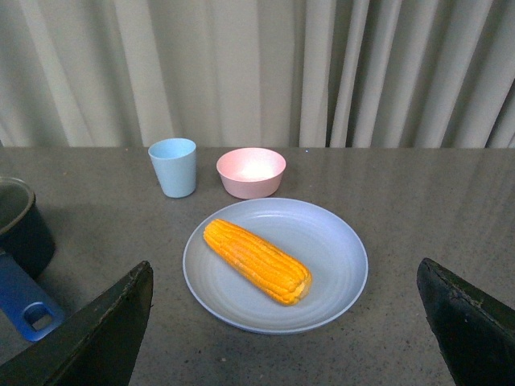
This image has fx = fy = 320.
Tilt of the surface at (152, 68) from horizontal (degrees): 87°
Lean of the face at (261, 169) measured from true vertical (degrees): 28°
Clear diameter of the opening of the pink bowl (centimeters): 11.0 centimeters
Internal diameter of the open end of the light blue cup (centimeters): 7.3 centimeters
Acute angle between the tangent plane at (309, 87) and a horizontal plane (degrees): 84°
